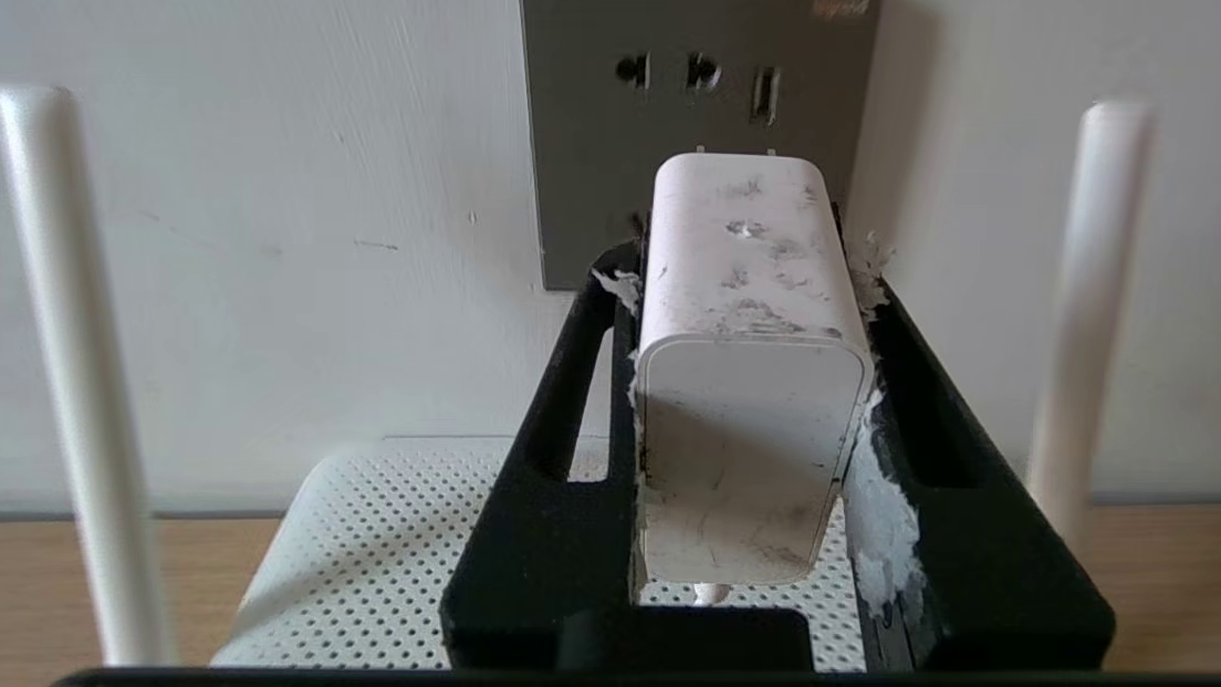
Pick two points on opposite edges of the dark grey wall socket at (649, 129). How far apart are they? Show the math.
Real span ≈ 8.4 cm
Opposite edges: (532, 129), (858, 129)
Span in pixels = 858 - 532 = 326 px
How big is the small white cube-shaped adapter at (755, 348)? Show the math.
Real span ≈ 6.7 cm
Opposite edges: (745, 583), (764, 156)
Span in pixels = √((764 - 745)² + (583 - 156)²) = 427 px
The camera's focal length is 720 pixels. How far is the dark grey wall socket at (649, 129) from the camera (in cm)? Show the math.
Distance from the camera = focal length · real span / span in pixels = 720 · 8.4 / 326 = 18.6 cm
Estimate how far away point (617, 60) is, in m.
0.176
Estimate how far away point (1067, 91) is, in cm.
19.1
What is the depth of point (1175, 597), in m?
0.260
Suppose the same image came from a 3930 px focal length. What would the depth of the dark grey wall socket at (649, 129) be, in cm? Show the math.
Distance from the camera = focal length · real span / span in pixels = 3930 · 8.4 / 326 = 101.3 cm
